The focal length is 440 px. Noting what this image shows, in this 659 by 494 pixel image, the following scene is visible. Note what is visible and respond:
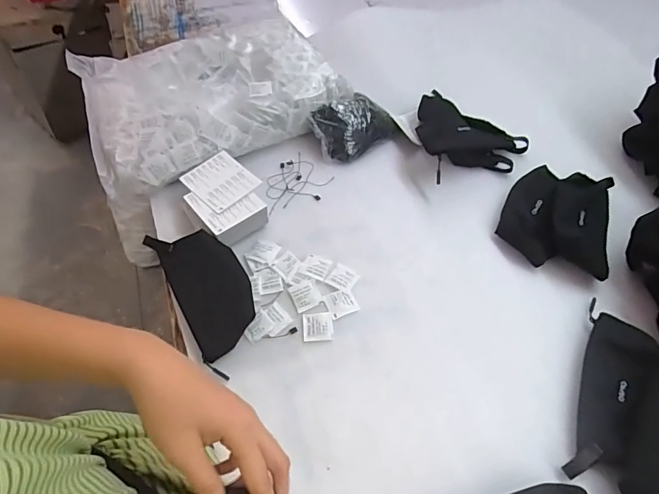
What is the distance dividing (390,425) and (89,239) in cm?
150.7

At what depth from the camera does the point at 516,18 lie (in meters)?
1.100

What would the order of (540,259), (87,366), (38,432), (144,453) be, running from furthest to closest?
(540,259) > (144,453) > (87,366) > (38,432)

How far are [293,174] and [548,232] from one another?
0.426m

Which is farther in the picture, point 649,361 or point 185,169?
point 185,169

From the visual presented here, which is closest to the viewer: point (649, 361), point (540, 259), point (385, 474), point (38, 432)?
point (38, 432)

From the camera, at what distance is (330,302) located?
62.7cm

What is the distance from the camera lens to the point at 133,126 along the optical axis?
748 mm

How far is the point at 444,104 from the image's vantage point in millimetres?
833

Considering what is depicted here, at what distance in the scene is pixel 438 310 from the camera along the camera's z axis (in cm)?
62.3

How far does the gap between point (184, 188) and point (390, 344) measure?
1.347 feet

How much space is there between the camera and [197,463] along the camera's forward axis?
0.972 feet

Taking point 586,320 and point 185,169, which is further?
point 185,169

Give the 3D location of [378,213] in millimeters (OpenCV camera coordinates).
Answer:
(81, -55, 731)

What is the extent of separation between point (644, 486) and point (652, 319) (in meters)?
0.248

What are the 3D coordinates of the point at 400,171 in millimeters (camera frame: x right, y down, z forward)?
(127, -135, 787)

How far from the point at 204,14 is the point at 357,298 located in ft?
2.869

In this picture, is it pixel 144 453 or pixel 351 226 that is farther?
pixel 351 226

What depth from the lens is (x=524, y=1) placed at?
1098 mm

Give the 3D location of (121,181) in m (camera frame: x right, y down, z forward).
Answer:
(-0.340, -0.107, 0.724)

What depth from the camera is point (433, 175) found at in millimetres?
786

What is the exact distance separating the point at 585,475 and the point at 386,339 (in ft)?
0.889

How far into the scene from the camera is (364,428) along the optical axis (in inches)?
21.09
